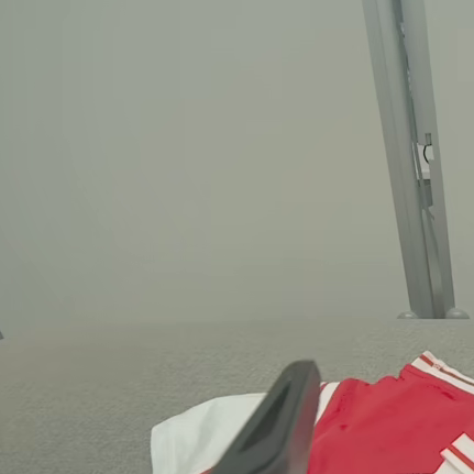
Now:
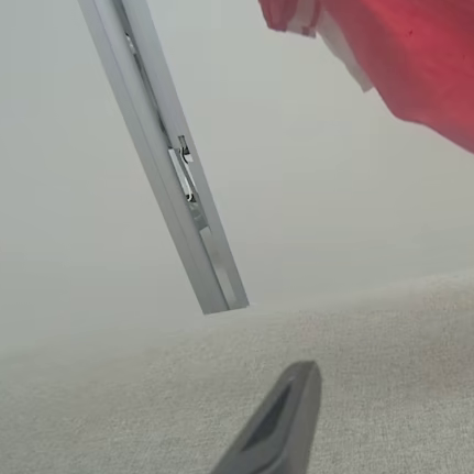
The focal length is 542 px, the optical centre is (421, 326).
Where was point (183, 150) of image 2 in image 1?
[426, 143]
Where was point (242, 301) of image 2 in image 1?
[448, 297]
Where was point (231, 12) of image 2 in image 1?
out of view
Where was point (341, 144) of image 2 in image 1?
out of view
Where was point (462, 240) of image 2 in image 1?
out of view
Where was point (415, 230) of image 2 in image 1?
out of view
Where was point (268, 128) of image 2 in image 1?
out of view
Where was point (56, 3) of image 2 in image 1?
out of view
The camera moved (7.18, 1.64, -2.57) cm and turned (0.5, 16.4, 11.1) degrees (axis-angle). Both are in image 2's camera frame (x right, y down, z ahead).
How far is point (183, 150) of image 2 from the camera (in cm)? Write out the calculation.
Match in image 1: (426, 143)
Lens distortion: small
Without the rotation = (426, 143) rotated by (-0.5, -16.4, -11.1) degrees = (231, 158)
Shift in x = 231 - 183 = 48 px
Pixels from centre = 231 - 421 = -190 px
Depth = (focal length · move right - pixels from centre · move ahead) / shift = (542 · 7.18 - (-190) · (-2.57)) / 48 = (3891.56 - 488.3) / 48 = 3403.26 / 48 = 70.9 cm
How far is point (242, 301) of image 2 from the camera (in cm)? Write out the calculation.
Match in image 1: (448, 297)
Lens distortion: small
Without the rotation = (448, 297) rotated by (-0.5, -16.4, -11.1) degrees = (286, 312)
Shift in x = 286 - 242 = 44 px
Pixels from centre = 286 - 421 = -135 px
Depth = (focal length · move right - pixels from centre · move ahead) / shift = (542 · 7.18 - (-135) · (-2.57)) / 44 = (3891.56 - 346.95) / 44 = 3544.61 / 44 = 80.6 cm
